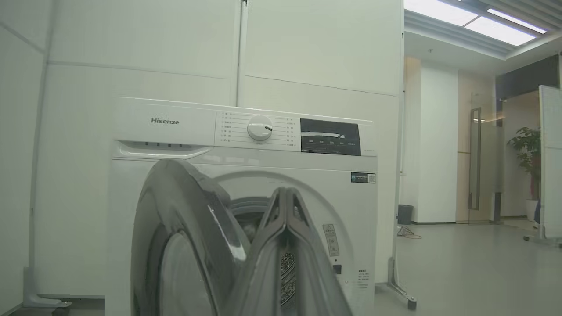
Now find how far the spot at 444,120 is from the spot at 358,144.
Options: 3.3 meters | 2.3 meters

3.3 meters

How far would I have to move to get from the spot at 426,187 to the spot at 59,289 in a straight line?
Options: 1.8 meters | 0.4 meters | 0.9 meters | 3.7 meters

3.7 meters

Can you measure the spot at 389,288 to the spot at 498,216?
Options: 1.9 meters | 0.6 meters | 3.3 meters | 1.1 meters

3.3 meters

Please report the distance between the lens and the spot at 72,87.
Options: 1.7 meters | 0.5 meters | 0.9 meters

0.9 meters

